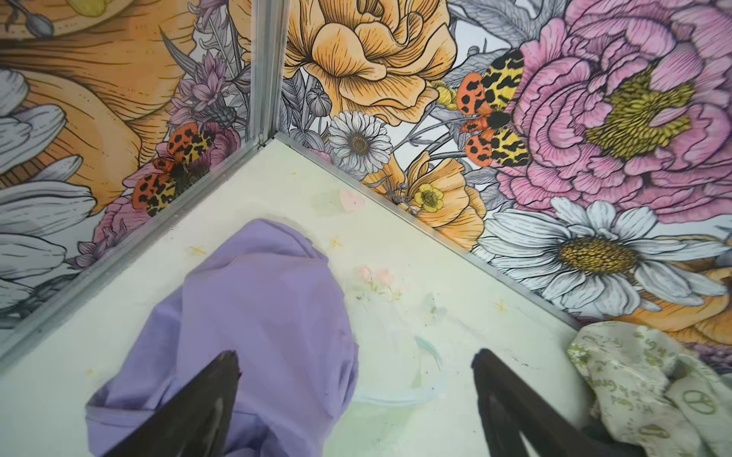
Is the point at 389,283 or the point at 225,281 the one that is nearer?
the point at 225,281

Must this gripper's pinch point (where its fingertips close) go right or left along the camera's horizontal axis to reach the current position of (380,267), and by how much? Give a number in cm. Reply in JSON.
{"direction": "right", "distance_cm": 3.9}

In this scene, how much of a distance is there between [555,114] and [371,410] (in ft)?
1.401

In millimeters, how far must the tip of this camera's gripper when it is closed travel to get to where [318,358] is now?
205

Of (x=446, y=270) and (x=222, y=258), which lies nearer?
(x=222, y=258)

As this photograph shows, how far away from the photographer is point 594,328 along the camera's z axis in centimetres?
49.5

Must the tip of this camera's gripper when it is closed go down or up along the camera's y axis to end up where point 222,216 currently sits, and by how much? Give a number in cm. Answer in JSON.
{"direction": "up", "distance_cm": 5.7}

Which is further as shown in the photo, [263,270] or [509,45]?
[509,45]

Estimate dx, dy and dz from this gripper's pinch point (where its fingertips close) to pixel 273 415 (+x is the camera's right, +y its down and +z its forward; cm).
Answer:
(-7.5, 11.5, 13.9)

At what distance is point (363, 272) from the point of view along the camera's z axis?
418mm

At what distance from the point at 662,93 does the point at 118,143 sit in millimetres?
609

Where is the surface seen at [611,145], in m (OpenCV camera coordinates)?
(0.331, -0.091, 0.334)

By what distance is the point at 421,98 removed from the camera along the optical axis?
39.2 cm

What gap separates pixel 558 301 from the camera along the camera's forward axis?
0.534 metres

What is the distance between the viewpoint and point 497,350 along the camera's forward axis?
423 mm

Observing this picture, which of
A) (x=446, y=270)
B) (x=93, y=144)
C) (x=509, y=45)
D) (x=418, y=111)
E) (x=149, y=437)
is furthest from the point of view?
(x=446, y=270)

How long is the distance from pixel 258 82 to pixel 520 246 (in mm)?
555

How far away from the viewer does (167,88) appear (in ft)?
1.013

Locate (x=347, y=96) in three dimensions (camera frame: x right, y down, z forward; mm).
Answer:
(-17, -198, 440)

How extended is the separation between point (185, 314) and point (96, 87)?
21.7 centimetres

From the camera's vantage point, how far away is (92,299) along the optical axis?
287mm

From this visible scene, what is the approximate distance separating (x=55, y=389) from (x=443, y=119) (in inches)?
21.17

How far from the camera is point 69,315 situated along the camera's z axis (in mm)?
275

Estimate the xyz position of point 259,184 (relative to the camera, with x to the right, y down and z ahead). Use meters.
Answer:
(-0.166, -0.057, 0.437)

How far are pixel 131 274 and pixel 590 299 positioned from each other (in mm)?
755

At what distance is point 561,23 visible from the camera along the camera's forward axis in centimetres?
28.3

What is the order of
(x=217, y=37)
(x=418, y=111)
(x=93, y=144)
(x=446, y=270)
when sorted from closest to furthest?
(x=93, y=144) < (x=217, y=37) < (x=418, y=111) < (x=446, y=270)
